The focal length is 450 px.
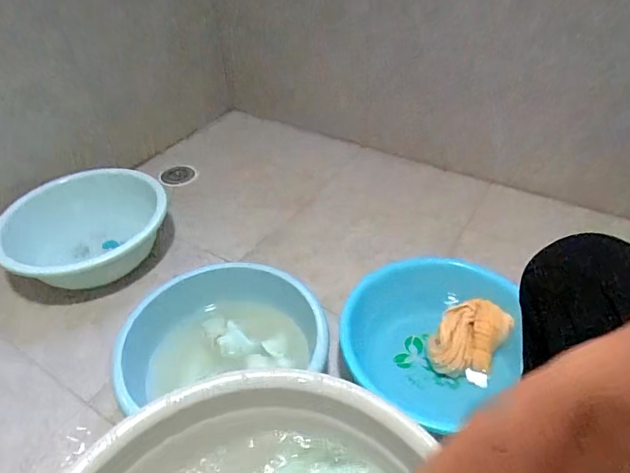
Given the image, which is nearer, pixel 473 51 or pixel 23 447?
pixel 23 447

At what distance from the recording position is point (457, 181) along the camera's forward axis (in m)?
1.177

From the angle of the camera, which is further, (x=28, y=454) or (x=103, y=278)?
(x=103, y=278)

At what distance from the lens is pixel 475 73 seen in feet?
3.626

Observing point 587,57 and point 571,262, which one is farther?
point 587,57

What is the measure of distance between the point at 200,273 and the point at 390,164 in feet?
2.040

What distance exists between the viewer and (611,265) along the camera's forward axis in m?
0.428

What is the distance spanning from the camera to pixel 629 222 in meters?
1.034

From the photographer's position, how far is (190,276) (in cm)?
77.6

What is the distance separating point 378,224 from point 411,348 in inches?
13.84

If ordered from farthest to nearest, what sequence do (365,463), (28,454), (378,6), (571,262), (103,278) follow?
(103,278) → (28,454) → (378,6) → (571,262) → (365,463)

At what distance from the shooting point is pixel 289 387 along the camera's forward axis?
1.300 ft

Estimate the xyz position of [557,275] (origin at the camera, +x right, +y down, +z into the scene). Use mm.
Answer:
(239, 39, 440)

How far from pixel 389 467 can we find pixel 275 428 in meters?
0.107

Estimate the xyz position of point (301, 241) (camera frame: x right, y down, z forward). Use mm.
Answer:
(-29, 11, 991)

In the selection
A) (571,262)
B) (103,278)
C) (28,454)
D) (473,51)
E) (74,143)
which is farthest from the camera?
(74,143)

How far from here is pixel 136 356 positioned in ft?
2.284

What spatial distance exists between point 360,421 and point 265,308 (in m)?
0.464

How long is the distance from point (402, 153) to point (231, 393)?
902 millimetres

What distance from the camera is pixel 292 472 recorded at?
390 millimetres

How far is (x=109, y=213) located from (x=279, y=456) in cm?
76.4

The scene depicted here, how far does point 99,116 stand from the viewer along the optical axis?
1.111 metres

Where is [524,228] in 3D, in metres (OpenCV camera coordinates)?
(0.492, -0.019, 1.051)
